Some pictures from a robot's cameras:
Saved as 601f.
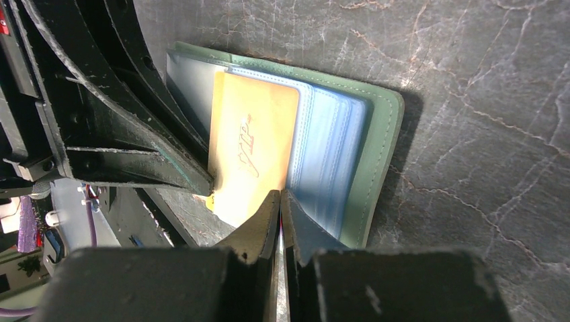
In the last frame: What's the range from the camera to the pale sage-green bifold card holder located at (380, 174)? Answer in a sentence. It's 116mm away.
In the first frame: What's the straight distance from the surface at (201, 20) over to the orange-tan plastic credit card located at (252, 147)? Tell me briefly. About 97mm apart.
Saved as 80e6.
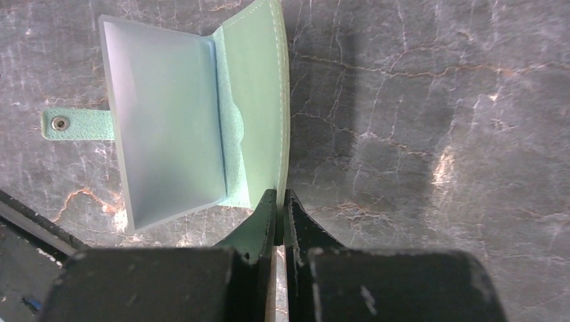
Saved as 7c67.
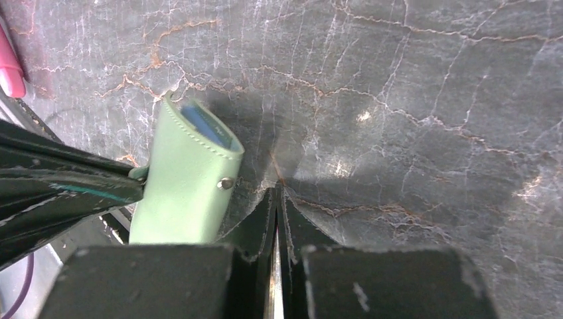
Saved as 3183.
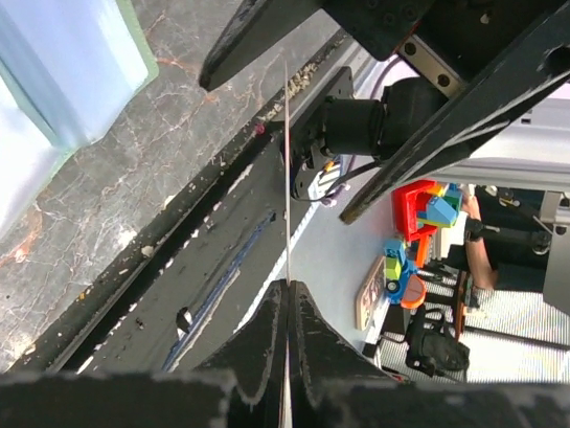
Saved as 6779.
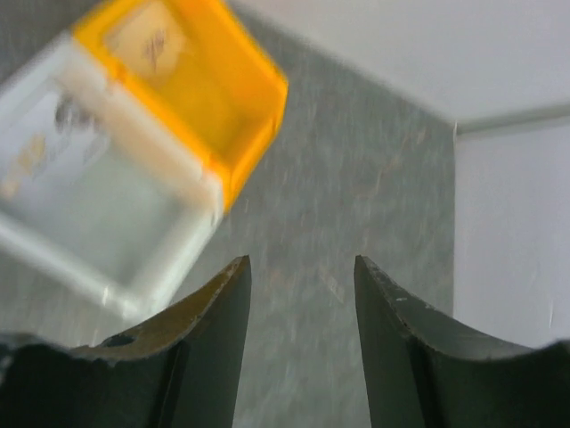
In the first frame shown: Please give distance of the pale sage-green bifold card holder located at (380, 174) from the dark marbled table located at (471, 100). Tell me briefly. Looks like 40mm.
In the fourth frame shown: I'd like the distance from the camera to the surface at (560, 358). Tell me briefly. Close to 4105mm.
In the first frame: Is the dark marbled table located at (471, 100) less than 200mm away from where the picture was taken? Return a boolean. true
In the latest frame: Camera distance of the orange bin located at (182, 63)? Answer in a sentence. It's roughly 353mm from the lens.
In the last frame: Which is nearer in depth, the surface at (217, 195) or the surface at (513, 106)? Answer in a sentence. I'd say the surface at (217, 195).
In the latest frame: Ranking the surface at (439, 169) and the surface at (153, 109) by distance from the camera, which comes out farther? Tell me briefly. Probably the surface at (439, 169).
